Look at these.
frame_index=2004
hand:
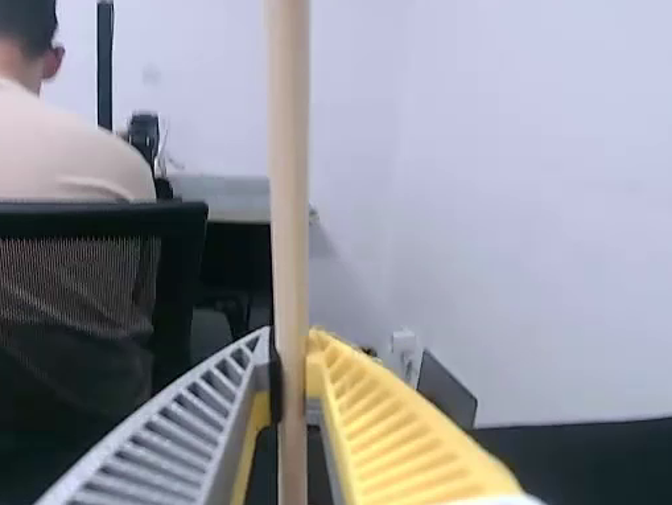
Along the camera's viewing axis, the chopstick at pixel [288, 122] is 10.6 centimeters out.
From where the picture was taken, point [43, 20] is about 74.8 centimeters away.
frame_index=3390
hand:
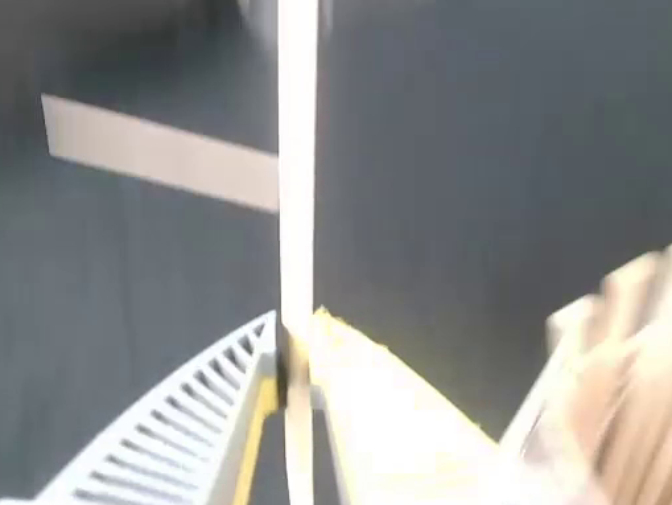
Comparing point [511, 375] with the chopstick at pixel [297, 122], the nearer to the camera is the chopstick at pixel [297, 122].
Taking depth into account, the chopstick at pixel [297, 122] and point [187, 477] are 6.3 centimeters apart.
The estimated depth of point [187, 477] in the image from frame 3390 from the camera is 8.4 centimeters.
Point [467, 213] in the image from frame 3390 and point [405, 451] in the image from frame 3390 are 27.8 centimeters apart.
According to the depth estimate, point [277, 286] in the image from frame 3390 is 35.0 centimeters from the camera.
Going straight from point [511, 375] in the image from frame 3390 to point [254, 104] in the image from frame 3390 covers 24.5 centimeters.
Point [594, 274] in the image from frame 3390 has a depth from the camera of 32.8 centimeters.
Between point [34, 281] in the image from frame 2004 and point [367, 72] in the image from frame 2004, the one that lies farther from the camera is point [367, 72] in the image from frame 2004.
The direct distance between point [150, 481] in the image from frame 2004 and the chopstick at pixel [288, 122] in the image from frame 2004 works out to 6.2 centimeters.
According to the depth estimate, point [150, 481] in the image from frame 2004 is 8.4 centimeters from the camera.
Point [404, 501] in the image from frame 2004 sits 8.3 centimeters from the camera.
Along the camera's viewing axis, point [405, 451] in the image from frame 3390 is 9.0 centimeters out.
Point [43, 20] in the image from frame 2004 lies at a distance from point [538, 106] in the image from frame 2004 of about 85.4 centimeters.
